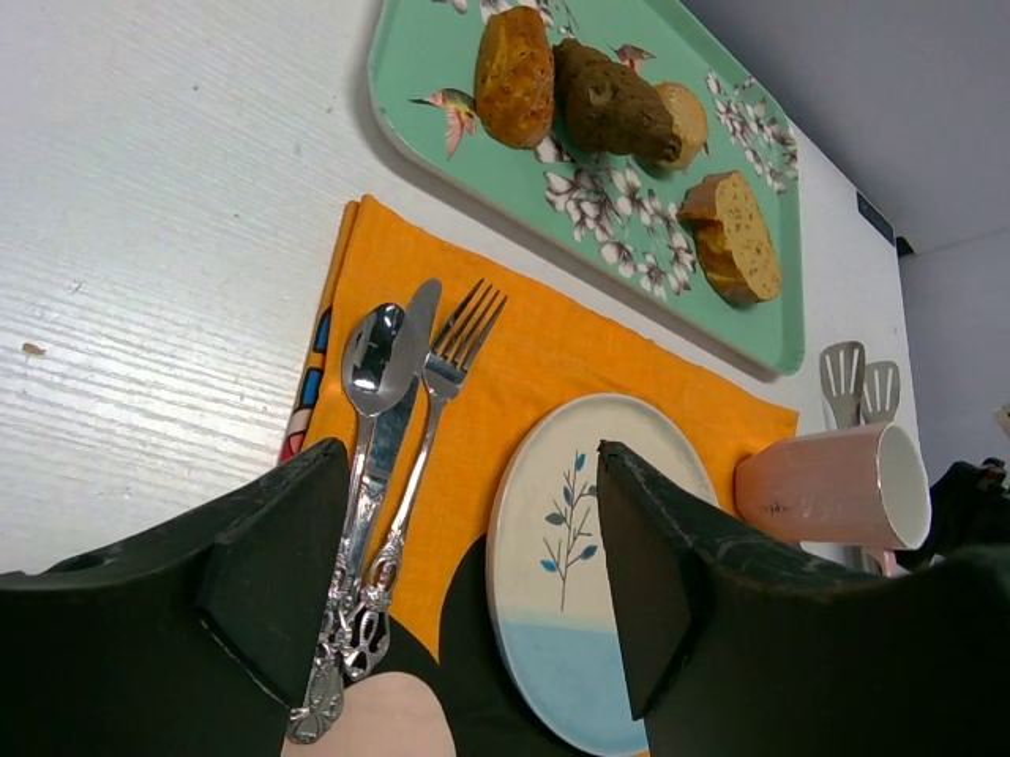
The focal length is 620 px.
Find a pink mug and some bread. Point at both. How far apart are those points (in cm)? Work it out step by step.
Pink mug: at (849, 484), depth ≈ 39.8 cm
Bread: at (513, 87), depth ≈ 37.3 cm
Offset in the image plane ≈ 32.8 cm
Depth offset = 39.8 - 37.3 = 2.5 cm
Total distance = √(offset in the image plane² + depth offset²) = √(32.8² + 2.5²) = 32.9 cm
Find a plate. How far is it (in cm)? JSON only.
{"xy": [548, 587], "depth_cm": 33.7}
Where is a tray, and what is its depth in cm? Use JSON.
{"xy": [605, 205], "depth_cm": 44.7}
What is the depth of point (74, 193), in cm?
24.4
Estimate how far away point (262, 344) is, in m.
0.28
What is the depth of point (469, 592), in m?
0.31
